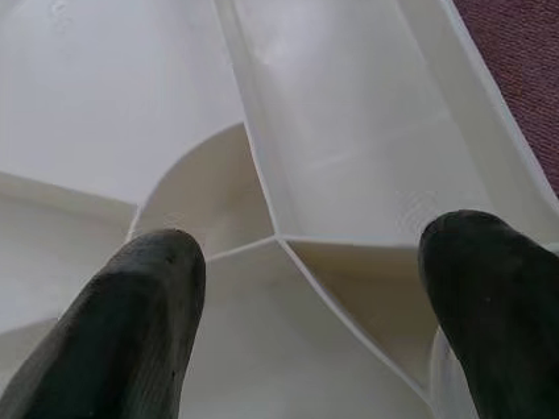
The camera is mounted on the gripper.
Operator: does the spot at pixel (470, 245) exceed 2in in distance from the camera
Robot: yes
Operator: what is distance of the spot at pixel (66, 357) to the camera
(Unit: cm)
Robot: 6.0
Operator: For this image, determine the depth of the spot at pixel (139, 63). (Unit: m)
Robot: 0.185
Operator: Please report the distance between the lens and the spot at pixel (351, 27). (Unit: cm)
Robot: 16.3
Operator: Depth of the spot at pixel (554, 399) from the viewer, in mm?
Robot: 61
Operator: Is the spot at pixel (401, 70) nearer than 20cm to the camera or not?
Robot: yes
